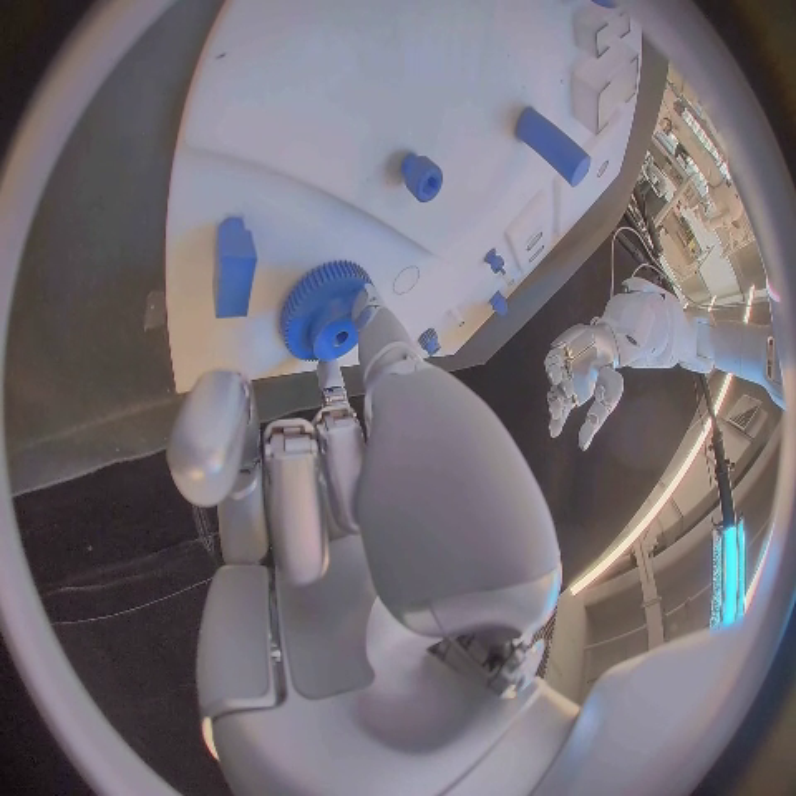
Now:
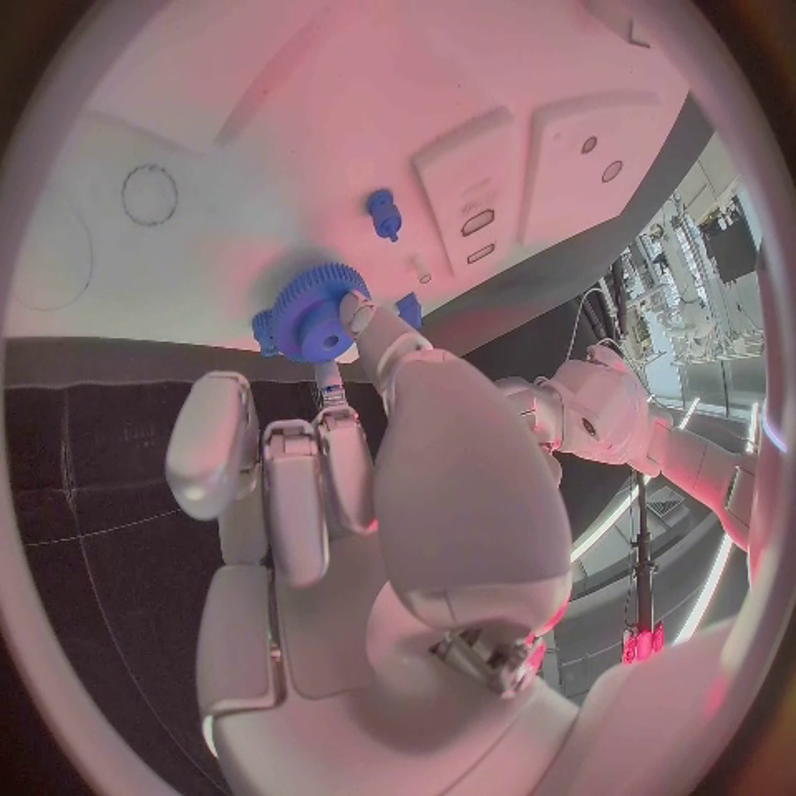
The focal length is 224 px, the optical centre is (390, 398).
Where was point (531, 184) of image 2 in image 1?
[558, 208]
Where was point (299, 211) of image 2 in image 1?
[459, 271]
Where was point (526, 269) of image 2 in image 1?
[564, 243]
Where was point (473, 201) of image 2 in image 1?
[531, 234]
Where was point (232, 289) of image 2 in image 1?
[418, 320]
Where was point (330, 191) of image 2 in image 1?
[472, 258]
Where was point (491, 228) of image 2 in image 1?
[540, 239]
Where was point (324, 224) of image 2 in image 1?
[466, 274]
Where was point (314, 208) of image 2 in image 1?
[464, 268]
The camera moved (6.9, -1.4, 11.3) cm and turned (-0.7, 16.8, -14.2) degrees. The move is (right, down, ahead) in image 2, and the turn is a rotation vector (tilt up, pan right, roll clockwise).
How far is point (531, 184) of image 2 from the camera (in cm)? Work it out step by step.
Same point in image 1: (558, 208)
Lens distortion: too large to triangulate
Depth ≈ 9.9 cm
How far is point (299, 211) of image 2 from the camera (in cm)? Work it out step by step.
Same point in image 1: (459, 271)
Lens distortion: too large to triangulate
Depth ≈ 8.4 cm
